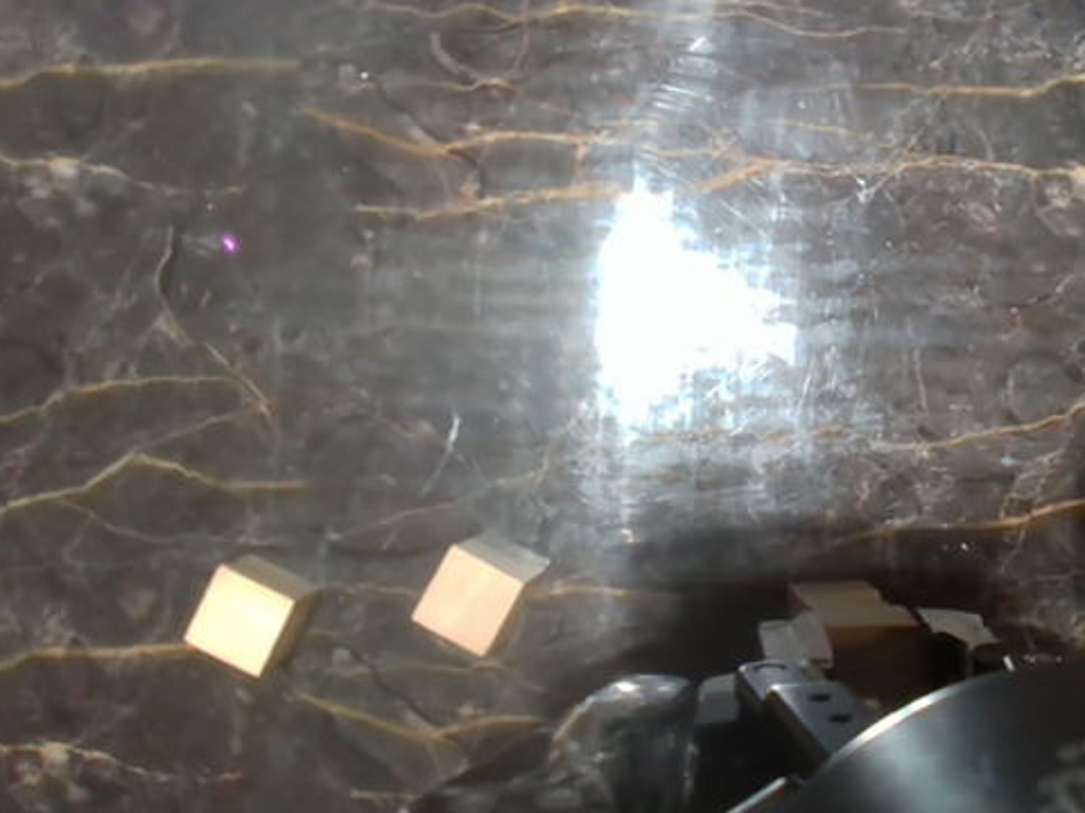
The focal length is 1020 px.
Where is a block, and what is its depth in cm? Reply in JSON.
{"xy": [252, 617], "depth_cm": 23.7}
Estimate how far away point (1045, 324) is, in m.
0.26
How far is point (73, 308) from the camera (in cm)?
25.8
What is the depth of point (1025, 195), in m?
0.26
